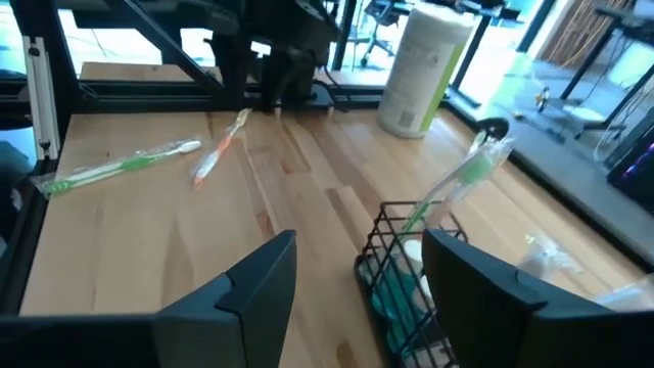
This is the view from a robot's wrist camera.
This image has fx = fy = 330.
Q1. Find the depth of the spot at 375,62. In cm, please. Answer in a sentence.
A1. The camera sees the spot at 375,62 at a depth of 345.8 centimetres.

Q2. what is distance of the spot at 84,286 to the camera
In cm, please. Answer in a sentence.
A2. The picture puts the spot at 84,286 at a depth of 29.5 centimetres.

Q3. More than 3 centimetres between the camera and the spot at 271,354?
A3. yes

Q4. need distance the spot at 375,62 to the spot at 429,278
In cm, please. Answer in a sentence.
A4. The real-world distance between the spot at 375,62 and the spot at 429,278 is approximately 362.3 centimetres.

